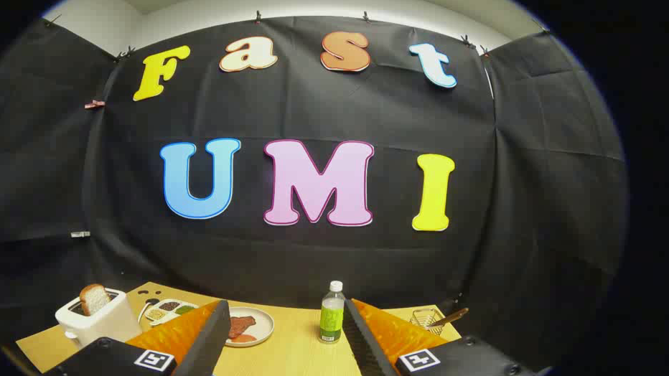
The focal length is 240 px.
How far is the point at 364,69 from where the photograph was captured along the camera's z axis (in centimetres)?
73.8

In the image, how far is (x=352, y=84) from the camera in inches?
28.98

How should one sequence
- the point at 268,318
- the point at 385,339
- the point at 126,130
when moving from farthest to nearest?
the point at 126,130 > the point at 268,318 > the point at 385,339

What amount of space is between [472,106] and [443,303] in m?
0.894

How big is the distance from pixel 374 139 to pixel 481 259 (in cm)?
67.0

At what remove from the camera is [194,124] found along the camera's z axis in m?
0.707

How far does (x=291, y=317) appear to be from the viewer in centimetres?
61.6

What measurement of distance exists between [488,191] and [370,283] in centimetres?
60.2

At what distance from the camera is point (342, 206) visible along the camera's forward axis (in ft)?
2.415

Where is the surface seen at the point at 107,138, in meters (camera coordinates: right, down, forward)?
(-1.013, -0.307, 0.679)

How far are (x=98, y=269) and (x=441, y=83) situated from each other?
174.0 cm

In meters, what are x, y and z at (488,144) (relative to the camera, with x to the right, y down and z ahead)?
(0.617, -0.208, 0.771)

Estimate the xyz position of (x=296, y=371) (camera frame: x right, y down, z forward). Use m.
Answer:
(-0.061, 0.463, 0.363)

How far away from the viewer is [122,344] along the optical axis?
0.041 m

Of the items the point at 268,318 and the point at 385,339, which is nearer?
the point at 385,339

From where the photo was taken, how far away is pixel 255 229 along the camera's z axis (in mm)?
723

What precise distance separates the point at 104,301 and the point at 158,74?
3.311 feet

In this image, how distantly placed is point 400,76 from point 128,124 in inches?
44.21

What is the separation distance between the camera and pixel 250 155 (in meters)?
0.719

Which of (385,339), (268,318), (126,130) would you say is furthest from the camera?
(126,130)

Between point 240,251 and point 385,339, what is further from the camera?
point 240,251

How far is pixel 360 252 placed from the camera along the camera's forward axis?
0.745m

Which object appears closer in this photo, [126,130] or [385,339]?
[385,339]
